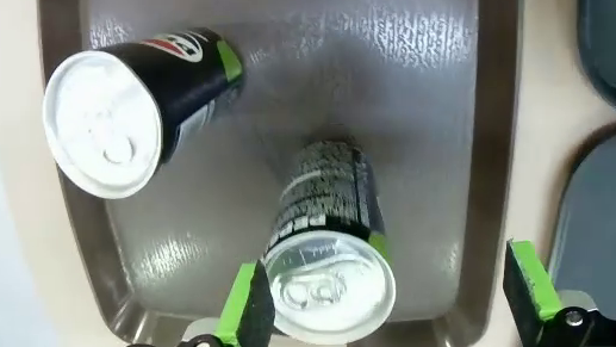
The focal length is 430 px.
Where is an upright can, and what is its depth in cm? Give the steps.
Pixel: (328, 268)
Edge pixels: (262, 256), (382, 232)
Span in the image = √((382 - 262)² + (256 - 232)²) = 122 px
Physical span ≈ 4.5 cm
Distance from the camera = focal length · physical span / span in the image = 430 · 4.5 / 122 = 15.9 cm
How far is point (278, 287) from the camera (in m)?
0.147
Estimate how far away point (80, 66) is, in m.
0.124
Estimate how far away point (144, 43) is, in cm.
15.6
